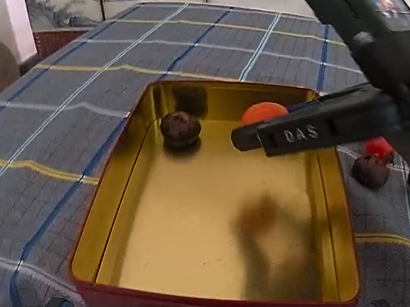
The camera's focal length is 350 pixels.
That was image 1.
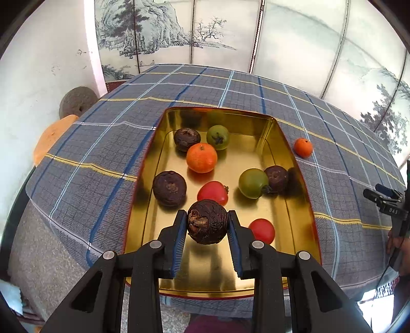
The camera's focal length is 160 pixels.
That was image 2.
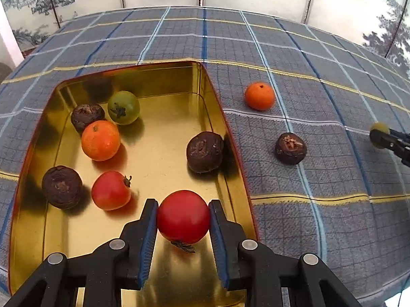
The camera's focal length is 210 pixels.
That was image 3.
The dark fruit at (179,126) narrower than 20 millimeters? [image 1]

no

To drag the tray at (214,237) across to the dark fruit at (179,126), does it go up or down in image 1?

up

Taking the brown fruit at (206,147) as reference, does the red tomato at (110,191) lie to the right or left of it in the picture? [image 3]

left

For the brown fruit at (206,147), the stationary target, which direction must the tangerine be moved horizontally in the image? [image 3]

right

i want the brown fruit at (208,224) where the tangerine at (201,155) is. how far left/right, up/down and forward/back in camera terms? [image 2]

left 7 millimeters, up 56 millimeters, forward 89 millimeters

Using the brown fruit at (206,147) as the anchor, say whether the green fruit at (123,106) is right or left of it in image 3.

left

